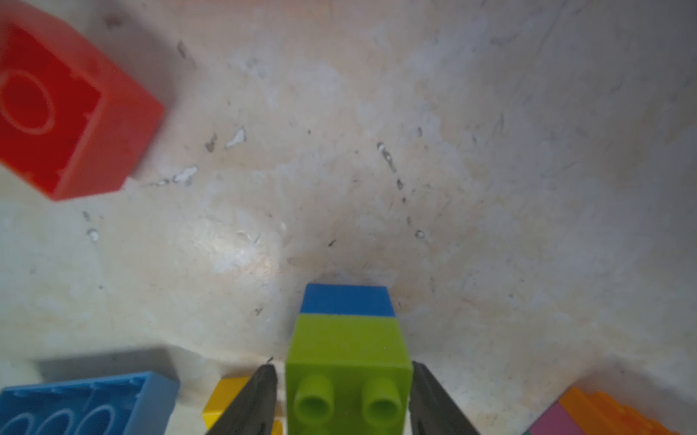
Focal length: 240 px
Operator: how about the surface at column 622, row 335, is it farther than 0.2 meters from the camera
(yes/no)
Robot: No
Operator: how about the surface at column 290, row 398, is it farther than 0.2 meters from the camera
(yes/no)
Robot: No
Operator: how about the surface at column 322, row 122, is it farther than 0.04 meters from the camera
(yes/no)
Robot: Yes
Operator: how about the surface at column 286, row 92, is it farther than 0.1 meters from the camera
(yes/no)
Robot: No
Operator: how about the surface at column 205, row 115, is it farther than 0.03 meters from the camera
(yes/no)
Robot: Yes
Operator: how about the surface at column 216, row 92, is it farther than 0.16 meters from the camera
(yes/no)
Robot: No
